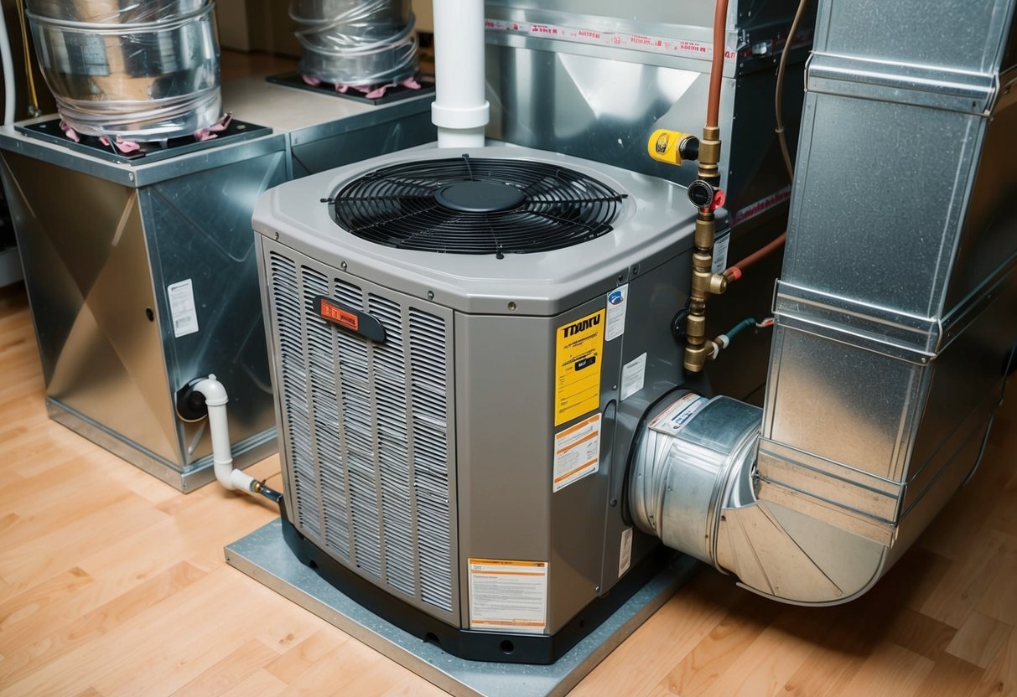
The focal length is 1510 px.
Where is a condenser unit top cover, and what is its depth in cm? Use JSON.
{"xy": [482, 224], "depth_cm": 270.9}
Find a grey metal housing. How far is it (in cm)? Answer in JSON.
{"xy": [462, 391], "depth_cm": 256.4}
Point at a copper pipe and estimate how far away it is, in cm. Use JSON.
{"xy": [755, 256], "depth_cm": 298.2}
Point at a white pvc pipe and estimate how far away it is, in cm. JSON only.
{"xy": [222, 438], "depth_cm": 328.8}
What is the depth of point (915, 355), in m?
2.460
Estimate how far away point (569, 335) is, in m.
2.533
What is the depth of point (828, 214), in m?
2.481
